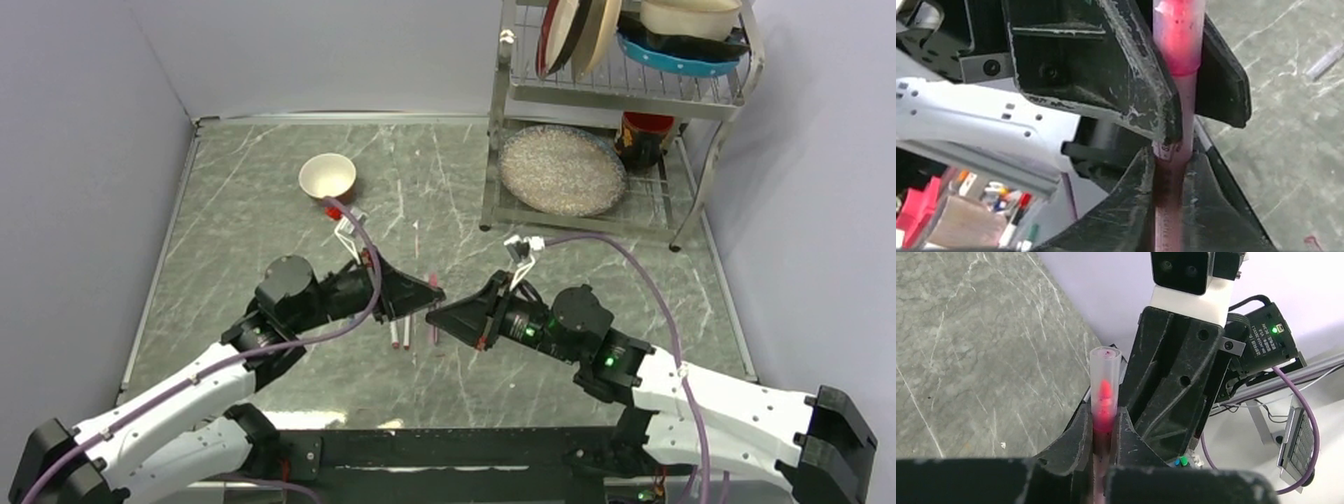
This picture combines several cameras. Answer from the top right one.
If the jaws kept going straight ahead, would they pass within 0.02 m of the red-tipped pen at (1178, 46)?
no
